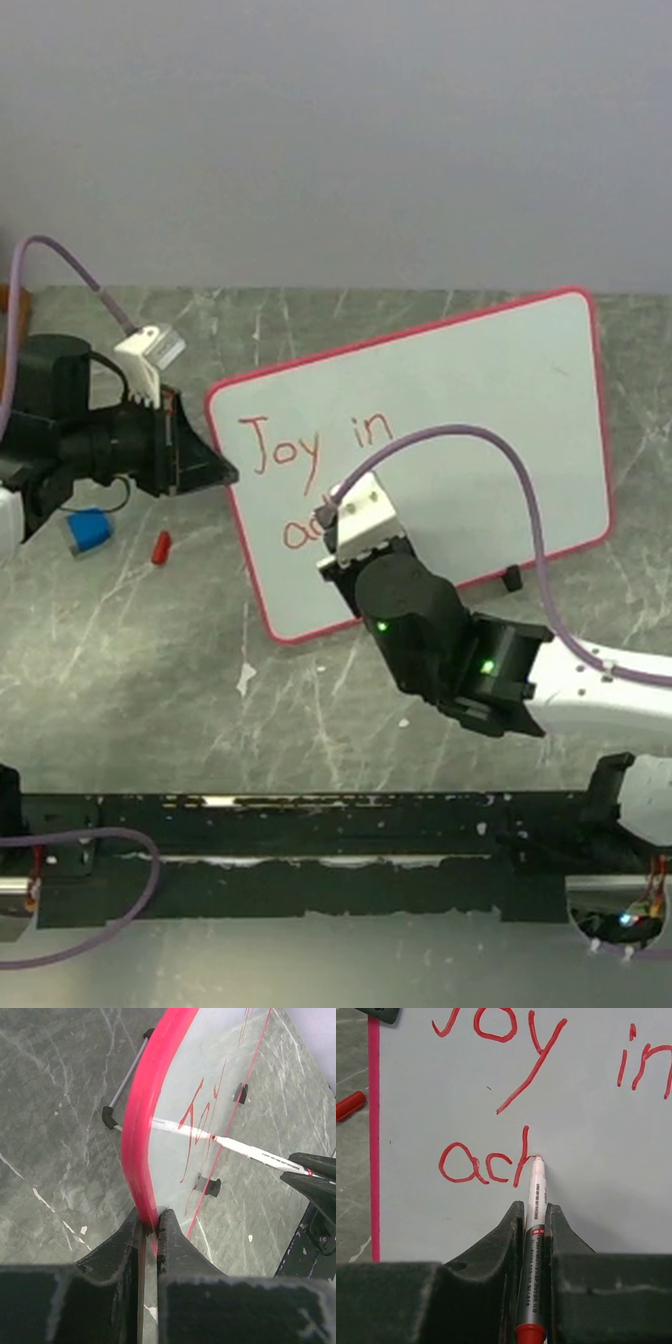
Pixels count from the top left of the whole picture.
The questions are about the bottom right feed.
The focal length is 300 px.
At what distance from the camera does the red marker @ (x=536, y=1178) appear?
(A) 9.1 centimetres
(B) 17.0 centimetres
(B)
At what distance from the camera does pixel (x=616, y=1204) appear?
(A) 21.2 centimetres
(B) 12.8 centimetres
(A)
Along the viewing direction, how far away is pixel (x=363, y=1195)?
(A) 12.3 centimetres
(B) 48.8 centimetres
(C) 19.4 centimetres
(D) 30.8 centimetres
(D)
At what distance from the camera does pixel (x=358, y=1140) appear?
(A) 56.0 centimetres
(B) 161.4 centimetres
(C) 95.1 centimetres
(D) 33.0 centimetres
(D)
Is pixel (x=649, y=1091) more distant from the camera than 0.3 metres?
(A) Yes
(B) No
(B)
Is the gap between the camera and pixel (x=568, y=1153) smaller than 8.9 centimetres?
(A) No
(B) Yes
(A)
